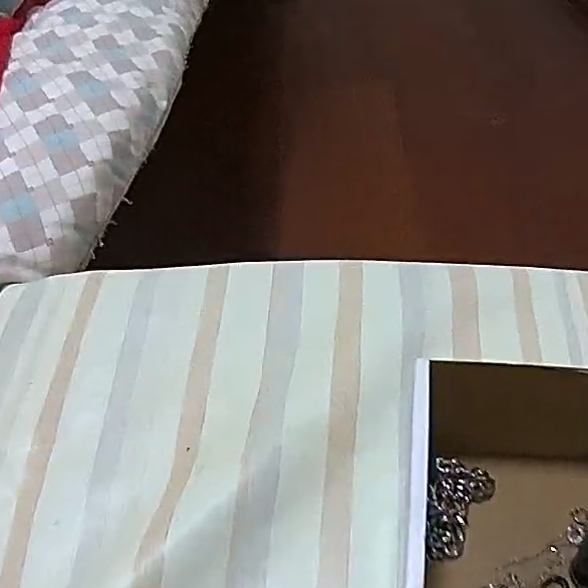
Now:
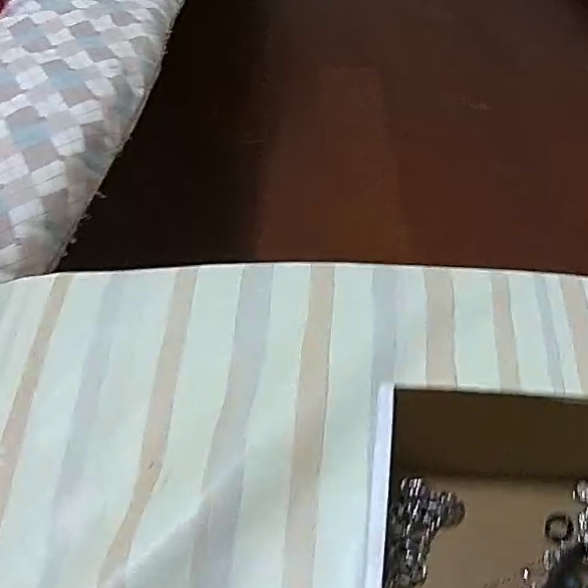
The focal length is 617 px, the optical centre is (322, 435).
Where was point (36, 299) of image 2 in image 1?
[70, 294]
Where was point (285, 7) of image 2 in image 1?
[296, 26]
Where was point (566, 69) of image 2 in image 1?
[573, 85]
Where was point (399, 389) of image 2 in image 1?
[435, 362]
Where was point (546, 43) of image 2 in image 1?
[553, 60]
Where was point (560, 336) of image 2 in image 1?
[579, 326]
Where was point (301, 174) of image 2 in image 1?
[316, 189]
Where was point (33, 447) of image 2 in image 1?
[69, 433]
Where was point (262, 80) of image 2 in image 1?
[275, 99]
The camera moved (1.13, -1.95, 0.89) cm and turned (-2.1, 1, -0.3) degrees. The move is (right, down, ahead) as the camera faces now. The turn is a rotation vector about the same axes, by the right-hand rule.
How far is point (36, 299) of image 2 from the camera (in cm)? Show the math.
Match in image 1: (70, 294)
Lens distortion: too large to triangulate
Estimated depth: about 34.7 cm
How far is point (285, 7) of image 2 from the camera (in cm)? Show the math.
Match in image 1: (296, 26)
Lens distortion: too large to triangulate
Estimated depth: about 146.2 cm
